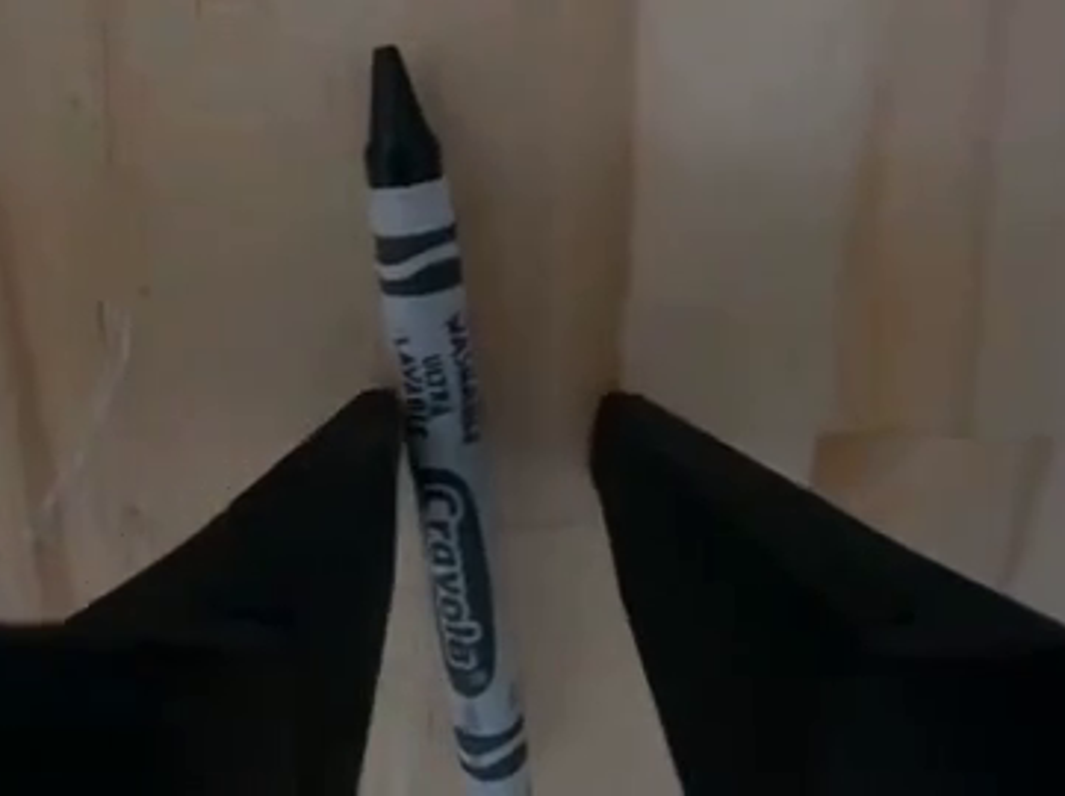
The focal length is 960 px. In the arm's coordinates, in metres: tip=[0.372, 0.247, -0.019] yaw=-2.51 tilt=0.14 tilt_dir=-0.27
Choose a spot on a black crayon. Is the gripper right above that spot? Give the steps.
Black crayon: pixel (417, 296)
Going straight down, the gripper lands at: (513, 440)
Error right in the picture ≈ -0.009 m
Error up in the picture ≈ 0.025 m
Picture right, in the arm's axes = (cos(yaw), sin(yaw)) = (cos(-2.51), sin(-2.51)) = (-0.807, -0.590)
Picture up, in the arm's axes = (-sin(yaw), cos(yaw)) = (0.590, -0.807)
Move = error right * picture right + error up * picture up = -0.009 * (-0.807, -0.590) + 0.025 * (0.590, -0.807) = (0.022, -0.015) m
New position = tip + move = (0.372, 0.247) + (0.022, -0.015) = (0.394, 0.232) m
Distance to move = sqrt(0.022^2 + (-0.015)^2) = 0.027 m
Lined up (within 0.02 m)? 0.027 >= 0.02, so no
